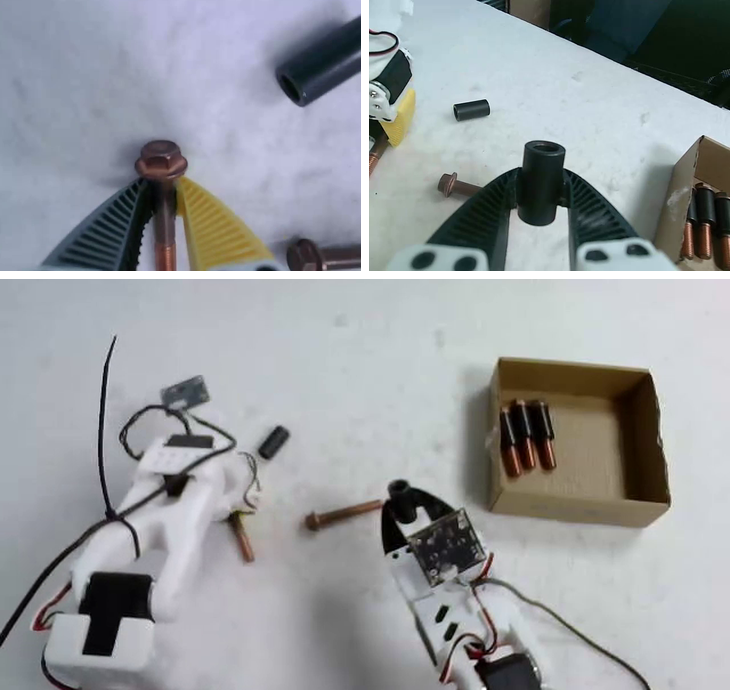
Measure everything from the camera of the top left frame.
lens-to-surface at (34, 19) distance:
3.9 inches
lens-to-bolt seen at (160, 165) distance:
4.3 inches
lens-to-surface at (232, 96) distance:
4.5 inches
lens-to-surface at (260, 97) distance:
4.5 inches
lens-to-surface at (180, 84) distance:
4.4 inches
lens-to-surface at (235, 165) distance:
5.0 inches
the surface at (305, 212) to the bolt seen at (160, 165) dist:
3.1 inches
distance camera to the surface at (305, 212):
5.4 inches
